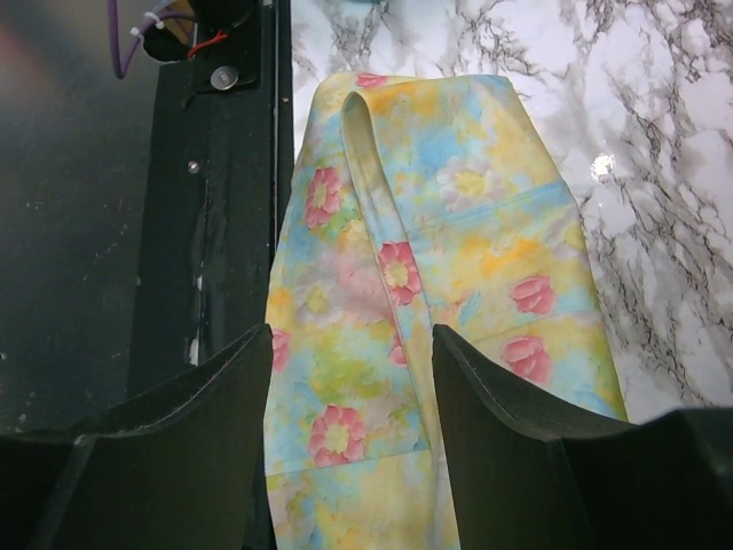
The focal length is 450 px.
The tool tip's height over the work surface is 20.1 centimeters.
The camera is 34.6 centimeters above the work surface.
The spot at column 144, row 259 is 0.0 centimeters above the work surface.
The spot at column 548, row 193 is 3.5 centimeters above the work surface.
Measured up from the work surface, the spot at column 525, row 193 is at 3.8 centimeters.
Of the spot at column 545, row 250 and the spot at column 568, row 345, the spot at column 568, row 345 is higher.
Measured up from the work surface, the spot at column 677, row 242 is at 0.0 centimeters.
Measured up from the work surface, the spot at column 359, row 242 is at 3.7 centimeters.
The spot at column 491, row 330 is 3.4 centimeters above the work surface.
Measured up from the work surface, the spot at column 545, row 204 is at 3.3 centimeters.
